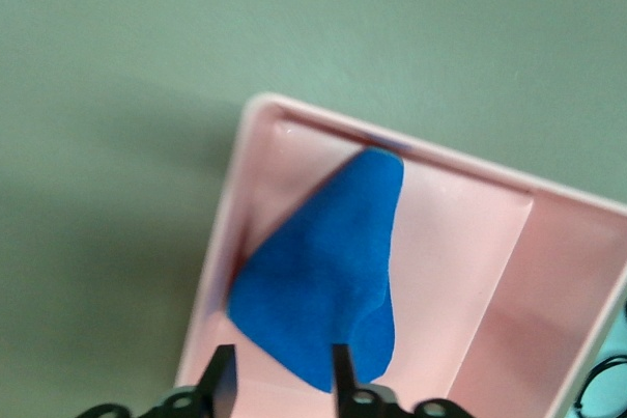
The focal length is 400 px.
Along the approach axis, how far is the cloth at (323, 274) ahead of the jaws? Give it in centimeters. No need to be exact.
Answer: about 12 centimeters
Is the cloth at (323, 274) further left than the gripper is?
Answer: no
